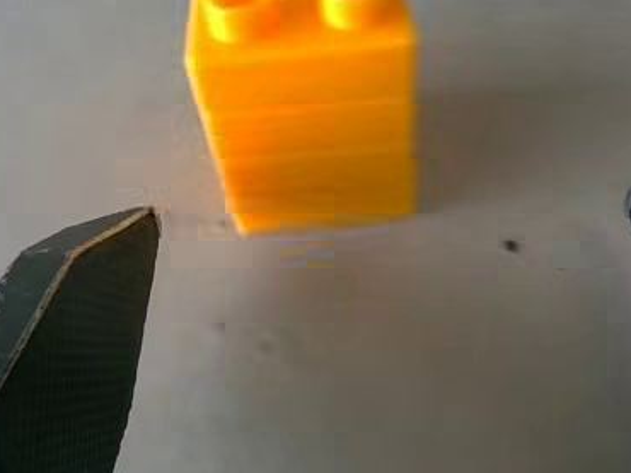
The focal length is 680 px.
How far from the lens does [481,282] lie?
11.2cm

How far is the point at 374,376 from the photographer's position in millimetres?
105

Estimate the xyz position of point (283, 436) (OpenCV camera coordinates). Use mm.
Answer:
(-5, 29, 102)

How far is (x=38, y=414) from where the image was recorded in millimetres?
65

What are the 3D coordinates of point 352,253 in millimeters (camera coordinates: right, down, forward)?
(7, 3, 119)

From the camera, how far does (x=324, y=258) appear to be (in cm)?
11.9

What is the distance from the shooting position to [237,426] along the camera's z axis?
0.10 m

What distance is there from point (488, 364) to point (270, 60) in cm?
5.5

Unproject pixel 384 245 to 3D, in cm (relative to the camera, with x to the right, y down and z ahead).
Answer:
(1.2, 0.1, 11.9)

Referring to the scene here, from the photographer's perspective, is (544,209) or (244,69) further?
(544,209)

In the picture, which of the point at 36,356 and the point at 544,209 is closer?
the point at 36,356

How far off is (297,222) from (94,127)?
0.05m

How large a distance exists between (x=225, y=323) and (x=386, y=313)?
0.088 ft

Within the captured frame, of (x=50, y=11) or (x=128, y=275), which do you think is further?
(x=50, y=11)

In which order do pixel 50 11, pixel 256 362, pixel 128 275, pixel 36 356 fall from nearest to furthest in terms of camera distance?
pixel 36 356, pixel 128 275, pixel 256 362, pixel 50 11

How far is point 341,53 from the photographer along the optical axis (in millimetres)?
93

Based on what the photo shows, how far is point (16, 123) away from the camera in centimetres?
14.4

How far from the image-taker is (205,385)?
4.24 inches

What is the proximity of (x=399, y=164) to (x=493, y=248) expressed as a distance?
0.073ft

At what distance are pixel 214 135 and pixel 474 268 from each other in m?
0.05

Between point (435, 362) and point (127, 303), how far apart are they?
47 mm

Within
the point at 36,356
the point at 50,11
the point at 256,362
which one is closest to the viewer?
the point at 36,356

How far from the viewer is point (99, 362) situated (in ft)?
0.25
